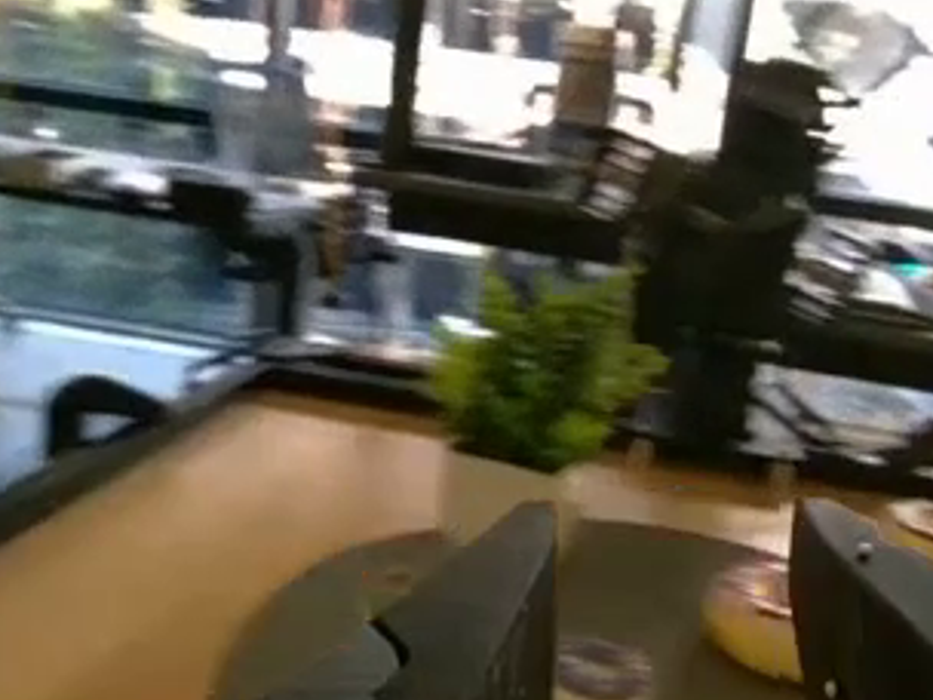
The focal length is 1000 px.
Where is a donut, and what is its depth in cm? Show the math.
Position in the image: (750, 618)
Edge pixels: (741, 567), (756, 670)
Span in the image = √((756 − 741)² + (670 − 567)²) = 104 px
Real span ≈ 5.5 cm
Distance from the camera = focal length × real span ÷ span in the image = 1000 × 5.5 ÷ 104 = 52.9 cm
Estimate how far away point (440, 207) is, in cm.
115.7
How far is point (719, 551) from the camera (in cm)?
62.5
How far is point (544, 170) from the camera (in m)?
1.185
